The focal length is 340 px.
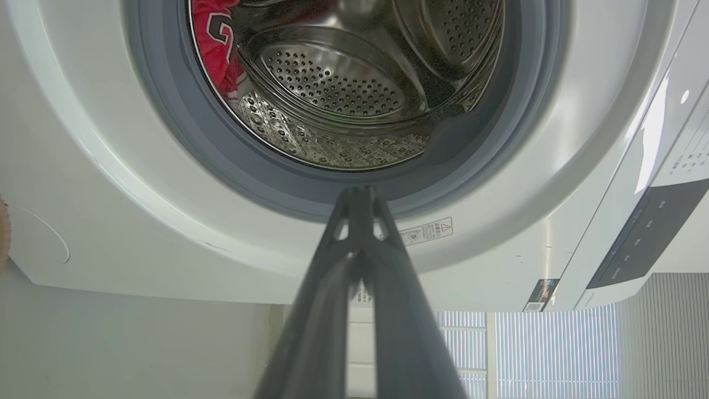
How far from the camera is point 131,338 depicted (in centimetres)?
74.2

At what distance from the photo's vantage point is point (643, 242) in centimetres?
36.3

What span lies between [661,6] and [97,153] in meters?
0.488

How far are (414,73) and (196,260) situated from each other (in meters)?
0.514

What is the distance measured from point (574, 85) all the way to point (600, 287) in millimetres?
272

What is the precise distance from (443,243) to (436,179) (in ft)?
0.285

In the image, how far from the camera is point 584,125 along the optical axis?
0.284 m

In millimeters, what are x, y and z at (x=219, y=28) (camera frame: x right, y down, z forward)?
(-167, -212, 409)

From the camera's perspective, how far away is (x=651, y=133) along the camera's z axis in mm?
272

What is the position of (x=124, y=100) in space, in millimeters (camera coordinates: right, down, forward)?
(-213, -91, 310)

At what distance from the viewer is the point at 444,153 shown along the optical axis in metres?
0.357

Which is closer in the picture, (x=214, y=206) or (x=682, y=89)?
(x=682, y=89)

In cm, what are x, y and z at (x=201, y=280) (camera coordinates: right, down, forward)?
(-19.3, 10.2, 44.0)

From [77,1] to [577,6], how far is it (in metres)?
0.386

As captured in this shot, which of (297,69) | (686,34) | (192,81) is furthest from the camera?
(297,69)

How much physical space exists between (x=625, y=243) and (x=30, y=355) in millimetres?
830

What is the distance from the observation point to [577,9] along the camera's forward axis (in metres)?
0.232

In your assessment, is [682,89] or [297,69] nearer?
[682,89]

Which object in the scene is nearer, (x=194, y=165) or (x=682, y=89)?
(x=682, y=89)

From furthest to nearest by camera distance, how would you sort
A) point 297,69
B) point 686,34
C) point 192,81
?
point 297,69 → point 192,81 → point 686,34

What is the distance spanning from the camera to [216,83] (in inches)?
16.32

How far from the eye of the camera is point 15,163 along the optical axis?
0.340 m

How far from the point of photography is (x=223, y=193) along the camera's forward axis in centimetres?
37.2
